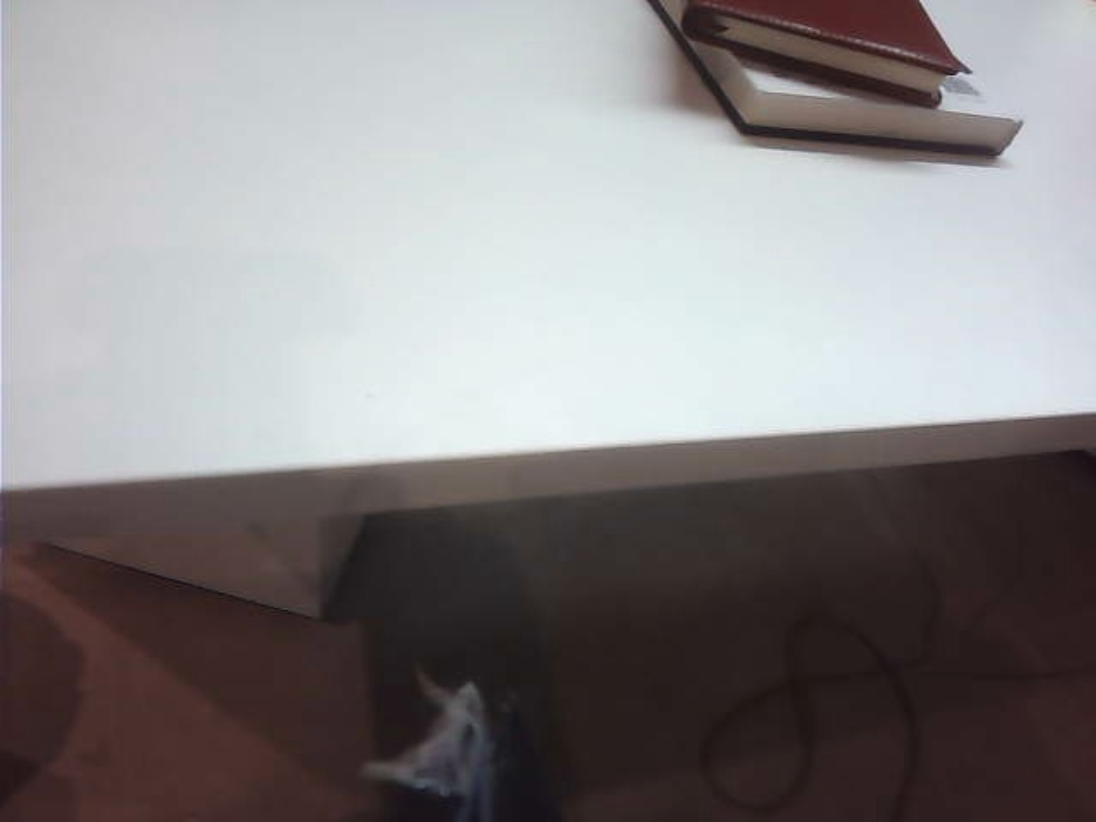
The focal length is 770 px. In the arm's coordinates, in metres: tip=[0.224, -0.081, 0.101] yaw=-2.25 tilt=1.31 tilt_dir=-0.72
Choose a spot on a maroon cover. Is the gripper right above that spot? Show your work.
Maroon cover: at (896, 29)
Where the gripper would land: below the image
Error right in the image ≈ 0.186 m
Error up in the image ≈ 0.406 m
Image right, in the arm's axes = (cos(yaw), sin(yaw)) = (cos(-2.25), sin(-2.25)) = (-0.628, -0.778)
Image up, in the arm's axes = (-sin(yaw), cos(yaw)) = (0.778, -0.628)
Move = error right × image right + error up × image up = 0.186 × (-0.628, -0.778) + 0.406 × (0.778, -0.628) = (0.199, -0.400) m
Goal = tip + move = (0.224, -0.081) + (0.199, -0.400) = (0.423, -0.481) m
Length of the move = √(0.199² + (-0.400)²) = 0.447 m
Lined up (within 0.02 m)? 0.447 ≥ 0.02, so no
